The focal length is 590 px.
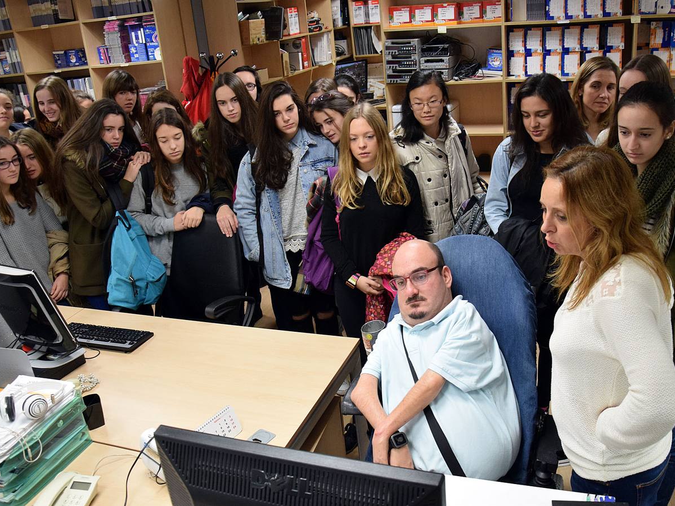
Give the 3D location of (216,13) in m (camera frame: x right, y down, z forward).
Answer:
(-1.00, -1.98, 4.84)

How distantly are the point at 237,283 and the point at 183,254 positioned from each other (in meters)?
0.33

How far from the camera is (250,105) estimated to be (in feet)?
10.0

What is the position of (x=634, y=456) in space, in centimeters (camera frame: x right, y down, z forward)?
(67, 46, 133)

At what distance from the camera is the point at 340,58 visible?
6528 millimetres

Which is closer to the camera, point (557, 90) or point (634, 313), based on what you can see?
point (634, 313)

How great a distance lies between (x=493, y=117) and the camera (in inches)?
206

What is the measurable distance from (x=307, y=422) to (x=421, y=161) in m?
1.34

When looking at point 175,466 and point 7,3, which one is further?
point 7,3

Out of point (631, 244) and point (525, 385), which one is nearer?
point (631, 244)

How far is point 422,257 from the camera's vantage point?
1853 mm

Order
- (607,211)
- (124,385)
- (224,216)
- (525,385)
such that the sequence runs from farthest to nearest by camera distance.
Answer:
(224,216) > (124,385) > (525,385) > (607,211)

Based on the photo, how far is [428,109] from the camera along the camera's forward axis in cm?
265

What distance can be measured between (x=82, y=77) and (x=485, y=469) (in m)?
5.32

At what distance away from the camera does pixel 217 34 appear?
4.90m

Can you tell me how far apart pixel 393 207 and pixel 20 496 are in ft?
5.44

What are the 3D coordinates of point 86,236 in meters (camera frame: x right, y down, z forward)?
(-1.29, -0.09, 3.01)

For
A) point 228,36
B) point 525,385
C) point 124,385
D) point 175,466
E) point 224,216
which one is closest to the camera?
point 175,466

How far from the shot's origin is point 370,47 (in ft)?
22.2

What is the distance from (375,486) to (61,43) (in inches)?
233

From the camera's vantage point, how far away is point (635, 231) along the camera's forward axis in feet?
4.28

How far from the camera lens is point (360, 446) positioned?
7.02ft

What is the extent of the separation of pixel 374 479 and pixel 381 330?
113 cm
